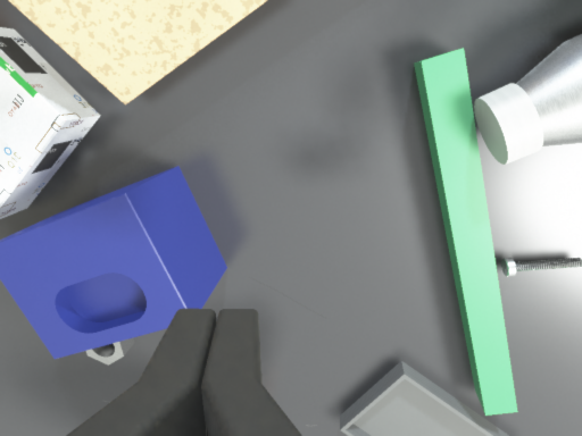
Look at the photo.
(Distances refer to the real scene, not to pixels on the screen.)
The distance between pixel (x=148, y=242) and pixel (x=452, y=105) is 14 centimetres.
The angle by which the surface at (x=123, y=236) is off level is 0 degrees.
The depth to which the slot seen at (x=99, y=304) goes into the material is 1 centimetre.
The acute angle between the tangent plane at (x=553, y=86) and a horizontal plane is 42 degrees.
